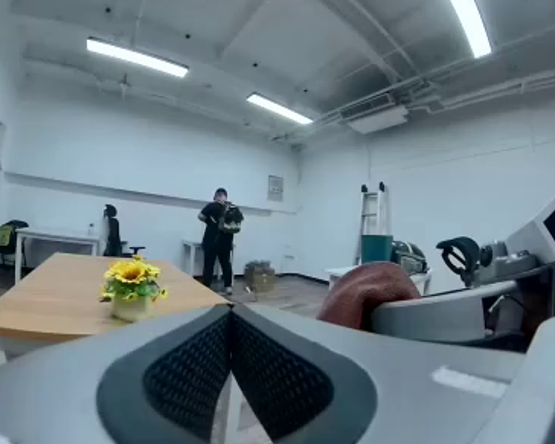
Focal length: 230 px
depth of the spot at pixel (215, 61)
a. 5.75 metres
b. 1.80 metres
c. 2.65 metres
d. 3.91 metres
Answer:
c
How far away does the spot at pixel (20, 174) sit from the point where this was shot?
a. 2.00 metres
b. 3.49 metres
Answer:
a
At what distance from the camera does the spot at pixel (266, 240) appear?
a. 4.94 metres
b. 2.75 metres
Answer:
a
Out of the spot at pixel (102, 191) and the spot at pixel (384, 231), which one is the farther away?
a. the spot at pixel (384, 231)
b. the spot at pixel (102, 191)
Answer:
a
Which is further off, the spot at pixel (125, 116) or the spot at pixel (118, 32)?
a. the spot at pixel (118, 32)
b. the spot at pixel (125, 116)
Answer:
b
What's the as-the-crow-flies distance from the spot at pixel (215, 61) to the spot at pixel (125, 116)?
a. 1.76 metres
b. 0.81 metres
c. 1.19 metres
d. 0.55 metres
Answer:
a
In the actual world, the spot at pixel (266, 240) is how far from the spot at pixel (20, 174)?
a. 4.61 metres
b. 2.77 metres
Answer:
a
